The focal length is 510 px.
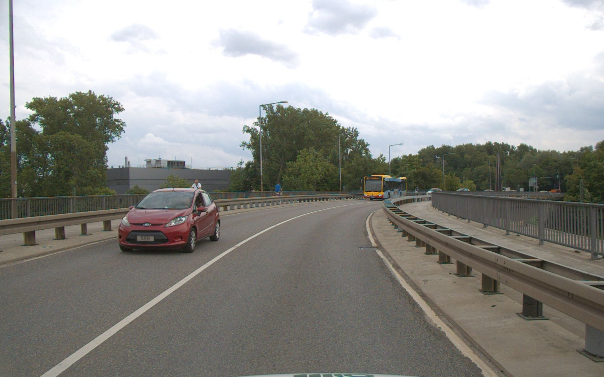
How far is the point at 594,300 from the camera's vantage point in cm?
407

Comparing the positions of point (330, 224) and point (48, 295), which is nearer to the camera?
point (48, 295)

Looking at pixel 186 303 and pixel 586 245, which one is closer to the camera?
pixel 186 303

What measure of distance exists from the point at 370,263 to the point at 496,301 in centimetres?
413

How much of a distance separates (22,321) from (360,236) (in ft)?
37.5

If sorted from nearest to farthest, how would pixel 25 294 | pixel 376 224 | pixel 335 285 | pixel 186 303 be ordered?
pixel 186 303, pixel 25 294, pixel 335 285, pixel 376 224

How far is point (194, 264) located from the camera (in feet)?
31.8

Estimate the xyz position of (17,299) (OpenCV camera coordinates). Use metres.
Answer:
(-3.75, 1.42, 6.59)

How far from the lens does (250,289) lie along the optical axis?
7.42 meters

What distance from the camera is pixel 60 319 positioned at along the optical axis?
18.7 ft

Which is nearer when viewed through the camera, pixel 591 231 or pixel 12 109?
pixel 591 231

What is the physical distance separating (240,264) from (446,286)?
13.4 ft

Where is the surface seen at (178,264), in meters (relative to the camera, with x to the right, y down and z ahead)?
(-2.43, 1.44, 9.63)

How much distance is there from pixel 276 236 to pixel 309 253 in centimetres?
373

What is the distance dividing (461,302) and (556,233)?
5.90 meters

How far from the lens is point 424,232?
1045 cm

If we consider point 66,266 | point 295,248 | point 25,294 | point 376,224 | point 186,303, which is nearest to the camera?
point 186,303

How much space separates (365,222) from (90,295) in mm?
15379

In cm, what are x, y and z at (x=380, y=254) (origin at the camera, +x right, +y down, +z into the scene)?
(166, 149, 1152)

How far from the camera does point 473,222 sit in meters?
18.1

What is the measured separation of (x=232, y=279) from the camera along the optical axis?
8281mm

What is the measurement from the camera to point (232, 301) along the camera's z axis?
667cm

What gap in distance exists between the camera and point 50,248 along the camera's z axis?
11381 mm
